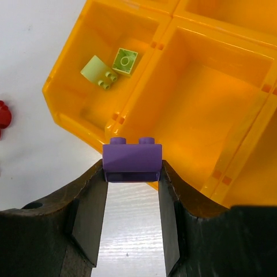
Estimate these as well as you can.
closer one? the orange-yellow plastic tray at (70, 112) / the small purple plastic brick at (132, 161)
small purple plastic brick
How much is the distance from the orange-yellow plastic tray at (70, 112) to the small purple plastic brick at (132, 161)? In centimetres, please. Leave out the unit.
24.1
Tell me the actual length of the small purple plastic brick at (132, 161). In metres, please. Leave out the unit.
0.032
